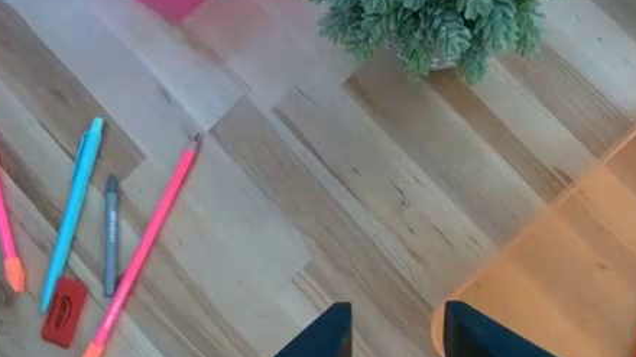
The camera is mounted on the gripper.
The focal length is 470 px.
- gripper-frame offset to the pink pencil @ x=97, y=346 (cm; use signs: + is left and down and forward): (19.8, 13.2, 18.9)
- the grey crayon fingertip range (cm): 29.6
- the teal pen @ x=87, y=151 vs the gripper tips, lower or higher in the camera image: higher
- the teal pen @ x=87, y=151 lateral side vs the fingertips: left
